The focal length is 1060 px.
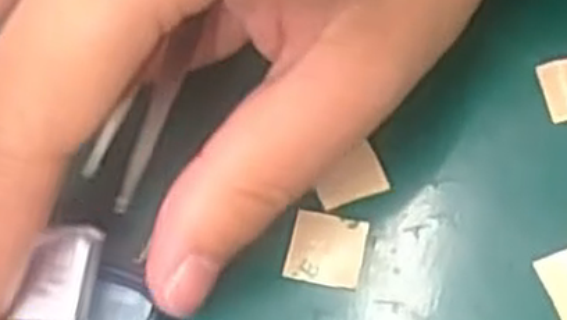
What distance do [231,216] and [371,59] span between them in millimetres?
38

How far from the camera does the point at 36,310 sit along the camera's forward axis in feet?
0.655

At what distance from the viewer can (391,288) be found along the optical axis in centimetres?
21.6

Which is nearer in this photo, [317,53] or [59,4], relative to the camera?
[59,4]

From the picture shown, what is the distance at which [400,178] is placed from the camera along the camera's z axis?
22.8 centimetres

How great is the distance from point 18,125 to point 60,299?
0.041 m

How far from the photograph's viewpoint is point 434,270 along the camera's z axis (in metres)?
0.218

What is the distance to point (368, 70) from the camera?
0.638ft

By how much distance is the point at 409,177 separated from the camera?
0.747 feet

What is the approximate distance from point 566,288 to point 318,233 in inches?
2.04

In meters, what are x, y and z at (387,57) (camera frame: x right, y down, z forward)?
(0.019, -0.019, 0.194)

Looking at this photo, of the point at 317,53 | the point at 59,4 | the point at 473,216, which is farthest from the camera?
the point at 473,216

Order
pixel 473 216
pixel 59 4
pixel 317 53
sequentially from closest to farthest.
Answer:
pixel 59 4, pixel 317 53, pixel 473 216

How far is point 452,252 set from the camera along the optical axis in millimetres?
219

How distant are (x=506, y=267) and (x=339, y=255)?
34mm

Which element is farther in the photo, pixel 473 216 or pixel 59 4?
pixel 473 216

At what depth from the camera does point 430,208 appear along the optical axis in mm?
224

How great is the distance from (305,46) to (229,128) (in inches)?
0.80

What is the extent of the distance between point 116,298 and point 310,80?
0.060 meters

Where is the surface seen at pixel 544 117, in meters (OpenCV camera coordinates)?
(0.058, -0.009, 0.234)

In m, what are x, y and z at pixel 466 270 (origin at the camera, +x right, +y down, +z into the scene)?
(0.037, 0.023, 0.217)

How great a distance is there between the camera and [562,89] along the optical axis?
23.5cm
